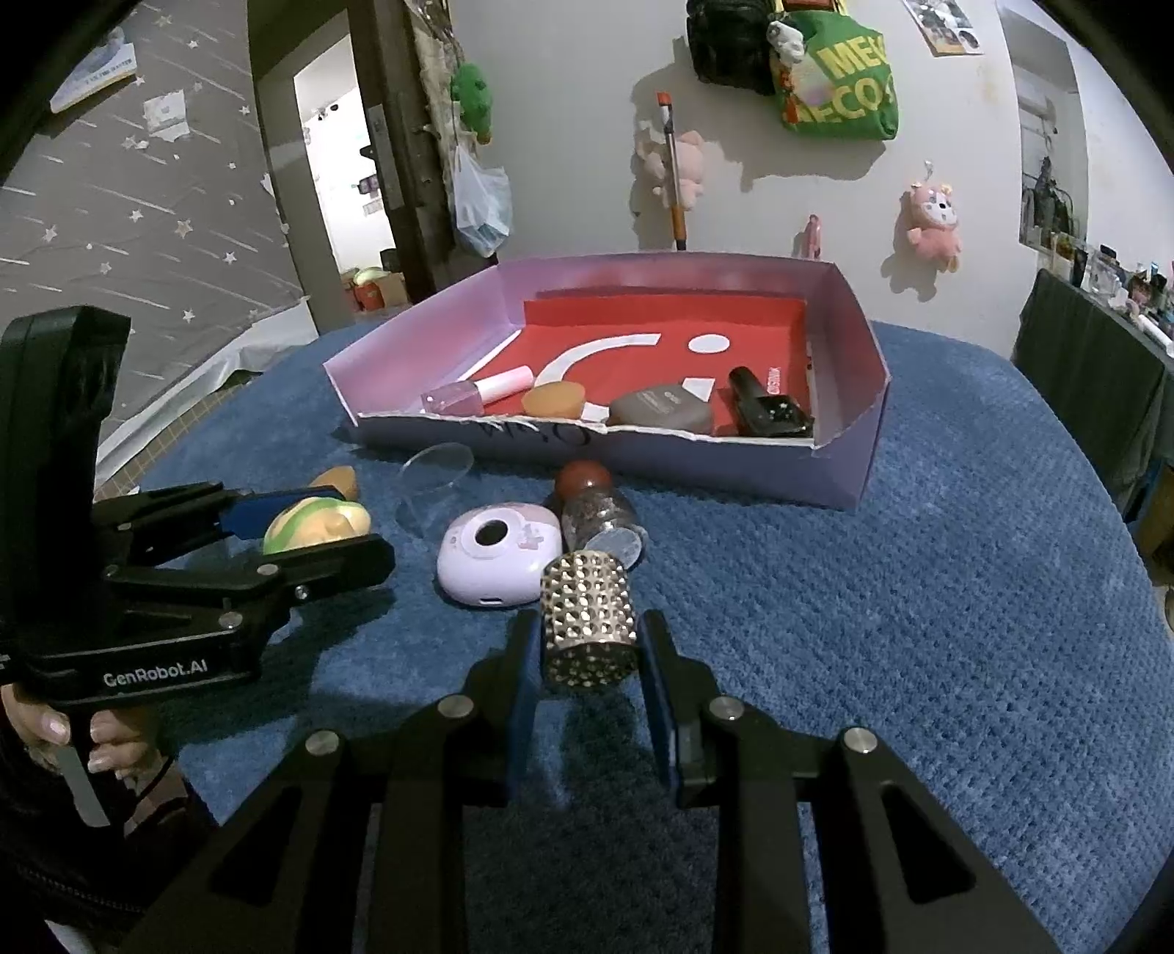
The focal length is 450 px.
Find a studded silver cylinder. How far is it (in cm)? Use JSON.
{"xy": [588, 621], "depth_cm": 10.9}
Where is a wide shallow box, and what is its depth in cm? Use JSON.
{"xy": [467, 329], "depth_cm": 37.8}
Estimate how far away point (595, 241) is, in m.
1.275
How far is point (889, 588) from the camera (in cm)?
14.9
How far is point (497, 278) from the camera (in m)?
0.394
